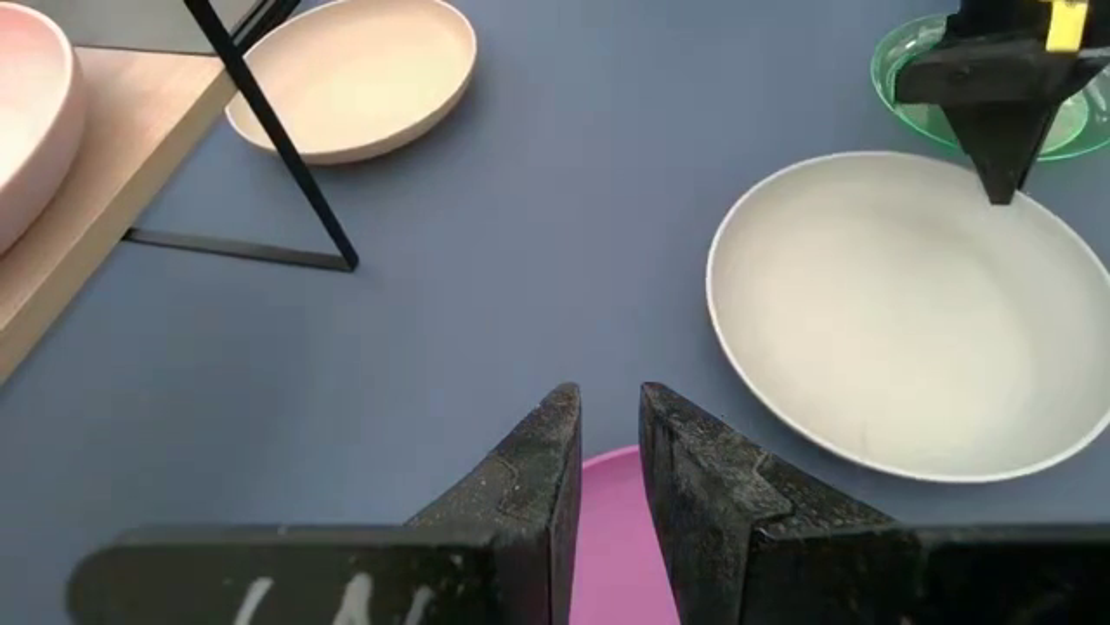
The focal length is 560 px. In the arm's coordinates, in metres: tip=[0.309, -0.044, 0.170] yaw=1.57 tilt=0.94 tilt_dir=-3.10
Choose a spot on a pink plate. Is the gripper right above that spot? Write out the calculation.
Pink plate: pixel (621, 589)
Going straight down, the gripper lands at: (606, 574)
Gap right in the image ≈ 0.006 m
Gap up in the image ≈ -0.006 m
Image right, in the arm's axes = (cos(yaw), sin(yaw)) = (cos(1.57), sin(1.57)) = (0.001, 1.000)
Image up, in the arm's axes = (-sin(yaw), cos(yaw)) = (-1.000, 0.001)
Move = gap right · image right + gap up · image up = 0.006 · (0.001, 1.000) + (-0.006) · (-1.000, 0.001) = (0.006, 0.006) m
Target = tip + move = (0.309, -0.044) + (0.006, 0.006) = (0.315, -0.038) m
Length of the move = √(0.006² + 0.006²) = 0.008 m
Lined up (within 0.02 m)? 0.008 < 0.02, so yes
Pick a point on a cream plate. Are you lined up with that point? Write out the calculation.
Cream plate: pixel (911, 297)
Going straight down, the gripper lands at: (606, 574)
Gap right in the image ≈ 0.175 m
Gap up in the image ≈ 0.137 m
Image right, in the arm's axes = (cos(yaw), sin(yaw)) = (cos(1.57), sin(1.57)) = (0.001, 1.000)
Image up, in the arm's axes = (-sin(yaw), cos(yaw)) = (-1.000, 0.001)
Move = gap right · image right + gap up · image up = 0.175 · (0.001, 1.000) + 0.137 · (-1.000, 0.001) = (-0.137, 0.175) m
Target = tip + move = (0.309, -0.044) + (-0.137, 0.175) = (0.172, 0.131) m
Length of the move = √((-0.137)² + 0.175²) = 0.222 m
Lined up (within 0.02 m)? 0.222 ≥ 0.02, so no
